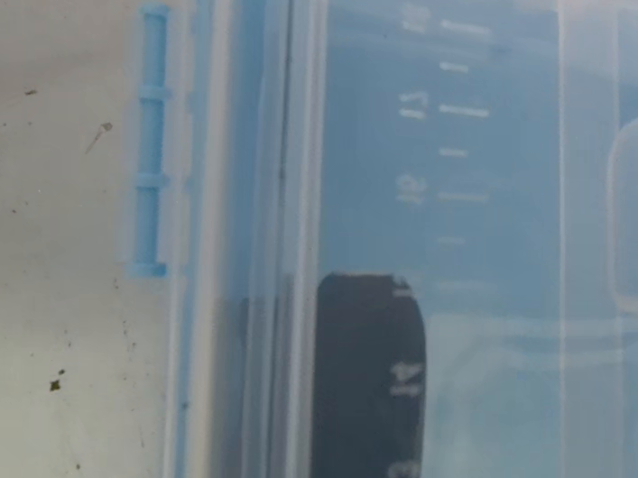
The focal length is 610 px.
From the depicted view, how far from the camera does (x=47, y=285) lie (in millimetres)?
186

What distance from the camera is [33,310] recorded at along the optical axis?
0.19m

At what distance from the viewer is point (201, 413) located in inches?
4.55

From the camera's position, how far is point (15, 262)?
0.18 m

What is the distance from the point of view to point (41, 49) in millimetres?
187

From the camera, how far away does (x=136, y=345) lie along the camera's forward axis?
189mm

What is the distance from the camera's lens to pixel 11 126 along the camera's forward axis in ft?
0.61
